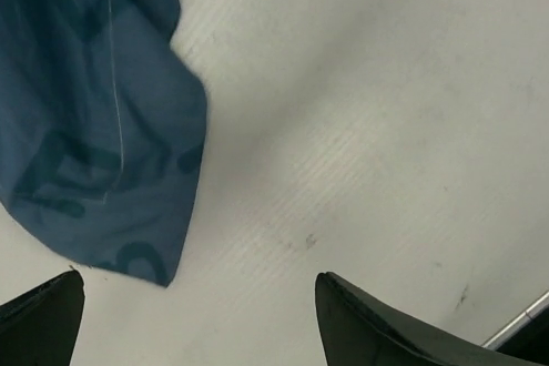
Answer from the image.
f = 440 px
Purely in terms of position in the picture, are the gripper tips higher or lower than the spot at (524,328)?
higher
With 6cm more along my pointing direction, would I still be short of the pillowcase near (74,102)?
yes
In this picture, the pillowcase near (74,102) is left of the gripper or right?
left
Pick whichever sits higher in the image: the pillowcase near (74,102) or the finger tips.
the pillowcase near (74,102)
